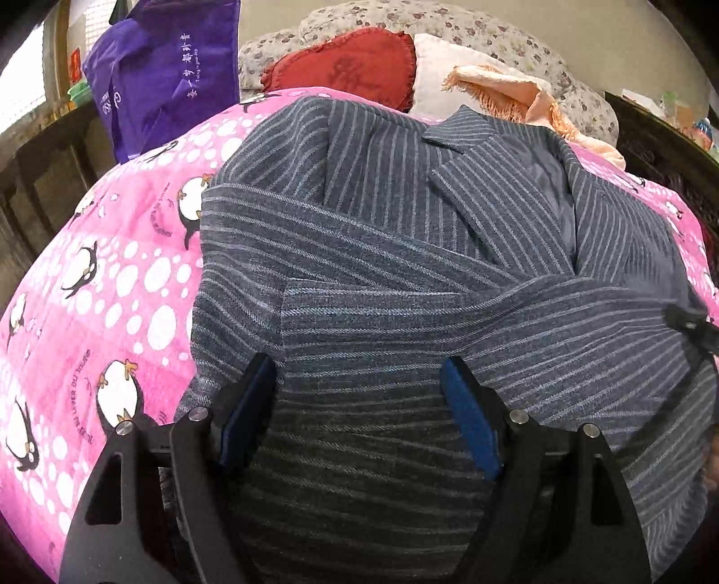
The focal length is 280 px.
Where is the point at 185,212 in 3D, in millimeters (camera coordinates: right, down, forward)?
(-119, -56, 161)

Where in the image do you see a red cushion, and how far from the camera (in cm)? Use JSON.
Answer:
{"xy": [351, 67], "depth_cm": 51.4}

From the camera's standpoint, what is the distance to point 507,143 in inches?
6.46

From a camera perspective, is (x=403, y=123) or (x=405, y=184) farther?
(x=403, y=123)

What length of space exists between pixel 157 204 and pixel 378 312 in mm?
186

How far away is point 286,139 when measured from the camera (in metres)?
0.134

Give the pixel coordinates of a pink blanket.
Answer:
(112, 279)

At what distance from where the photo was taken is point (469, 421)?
80 millimetres

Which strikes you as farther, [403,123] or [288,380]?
[403,123]

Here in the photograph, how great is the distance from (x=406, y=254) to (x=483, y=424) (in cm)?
7.2

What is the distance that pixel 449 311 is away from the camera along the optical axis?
0.344ft

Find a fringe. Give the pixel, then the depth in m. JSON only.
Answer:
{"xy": [503, 94], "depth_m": 0.438}

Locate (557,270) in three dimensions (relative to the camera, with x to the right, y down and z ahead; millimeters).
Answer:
(103, -12, 114)

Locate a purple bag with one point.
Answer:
(166,67)

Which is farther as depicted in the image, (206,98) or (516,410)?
(206,98)

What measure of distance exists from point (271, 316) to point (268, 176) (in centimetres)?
7.4

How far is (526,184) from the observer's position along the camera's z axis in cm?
13.8

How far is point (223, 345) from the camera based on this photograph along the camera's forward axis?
4.05 inches

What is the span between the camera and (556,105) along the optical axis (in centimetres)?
40.3

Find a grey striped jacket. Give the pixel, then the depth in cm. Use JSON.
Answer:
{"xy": [404, 251], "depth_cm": 11.3}

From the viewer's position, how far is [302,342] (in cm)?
10.3

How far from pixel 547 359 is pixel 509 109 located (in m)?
0.630

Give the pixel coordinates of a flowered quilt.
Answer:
(449, 22)
